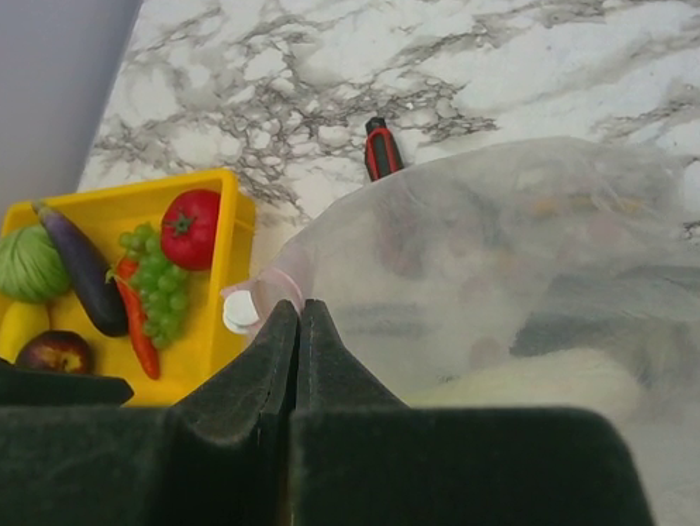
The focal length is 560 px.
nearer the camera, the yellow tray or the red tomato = red tomato
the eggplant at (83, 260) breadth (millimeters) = 41
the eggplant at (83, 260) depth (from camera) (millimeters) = 619
